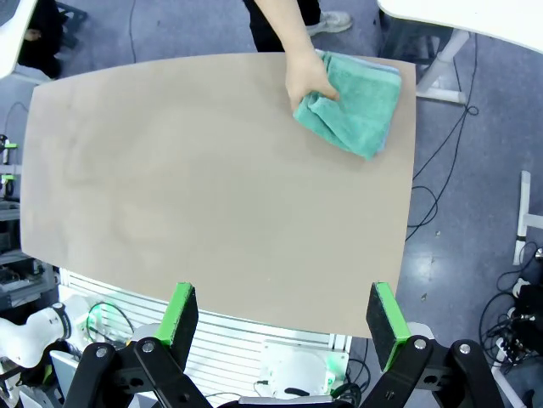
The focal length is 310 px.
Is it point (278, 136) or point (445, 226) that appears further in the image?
point (445, 226)

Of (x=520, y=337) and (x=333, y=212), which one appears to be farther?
(x=520, y=337)

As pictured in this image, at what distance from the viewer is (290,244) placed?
63.7cm

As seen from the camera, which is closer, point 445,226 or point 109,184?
point 109,184

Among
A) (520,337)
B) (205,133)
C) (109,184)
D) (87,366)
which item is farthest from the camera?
(520,337)

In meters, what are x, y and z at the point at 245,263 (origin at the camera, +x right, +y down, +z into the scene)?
(-0.060, 0.115, 0.661)

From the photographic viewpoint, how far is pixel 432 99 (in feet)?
4.411

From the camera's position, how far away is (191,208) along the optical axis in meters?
0.681

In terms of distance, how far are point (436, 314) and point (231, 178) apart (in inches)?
53.31

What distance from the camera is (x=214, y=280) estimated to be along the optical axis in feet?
2.230

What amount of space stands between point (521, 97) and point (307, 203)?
1558 mm

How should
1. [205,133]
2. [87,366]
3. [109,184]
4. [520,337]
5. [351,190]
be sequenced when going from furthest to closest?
1. [520,337]
2. [109,184]
3. [205,133]
4. [351,190]
5. [87,366]

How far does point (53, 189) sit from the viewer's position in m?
0.783

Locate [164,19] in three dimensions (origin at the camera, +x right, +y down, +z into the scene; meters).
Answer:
(-0.703, -1.231, 1.635)

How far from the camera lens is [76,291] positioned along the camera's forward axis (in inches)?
37.51

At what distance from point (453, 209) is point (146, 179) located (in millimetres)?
1379

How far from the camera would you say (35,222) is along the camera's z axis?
815 millimetres

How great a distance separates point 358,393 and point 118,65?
2.185 m

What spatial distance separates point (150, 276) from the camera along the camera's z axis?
2.353ft

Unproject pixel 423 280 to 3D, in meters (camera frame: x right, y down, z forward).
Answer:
(0.766, 0.351, 1.411)

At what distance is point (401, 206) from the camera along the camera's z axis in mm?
584

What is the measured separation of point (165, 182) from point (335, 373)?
26.16 inches

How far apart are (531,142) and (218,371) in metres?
1.841
